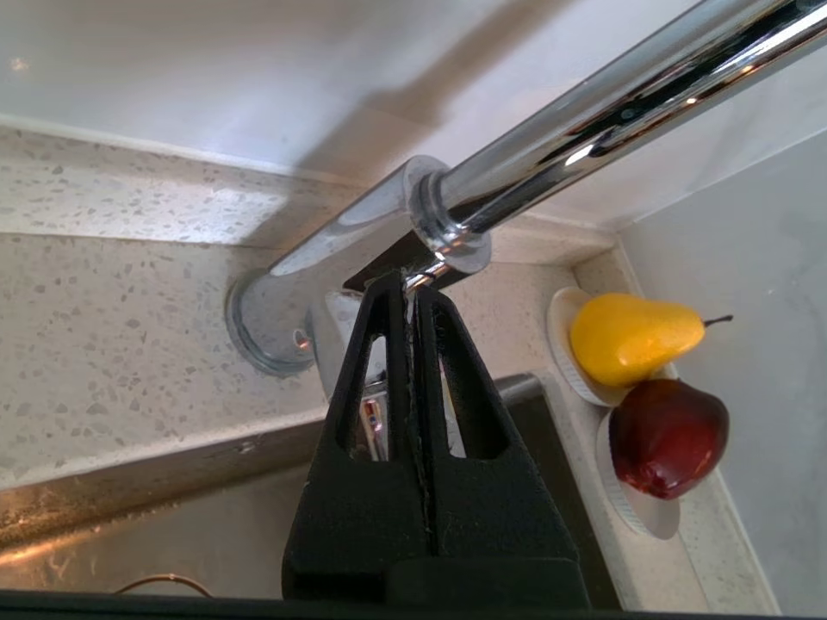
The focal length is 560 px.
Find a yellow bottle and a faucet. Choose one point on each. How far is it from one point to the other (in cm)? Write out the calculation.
Yellow bottle: pixel (633, 332), depth ≈ 41.4 cm
Faucet: pixel (411, 229), depth ≈ 18.5 cm
Offset in the image plane ≈ 19.4 cm
Depth offset = 41.4 - 18.5 = 22.9 cm
Total distance = √(offset in the image plane² + depth offset²) = √(19.4² + 22.9²) = 30.0 cm
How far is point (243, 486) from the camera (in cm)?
44.1
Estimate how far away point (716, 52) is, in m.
0.135
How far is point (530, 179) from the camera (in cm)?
16.6
